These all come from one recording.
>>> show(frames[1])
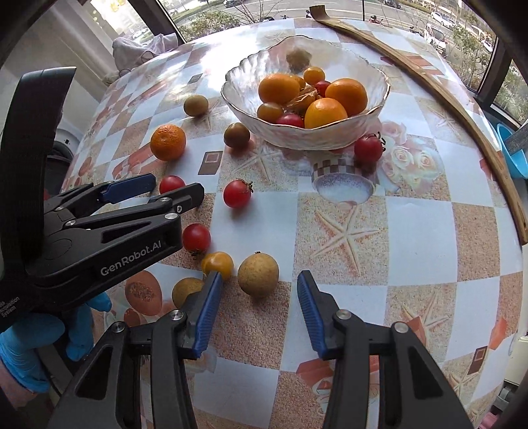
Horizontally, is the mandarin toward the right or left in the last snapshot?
Left

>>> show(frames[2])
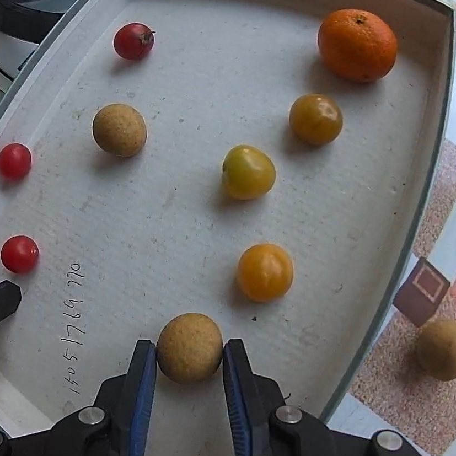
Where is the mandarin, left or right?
Right

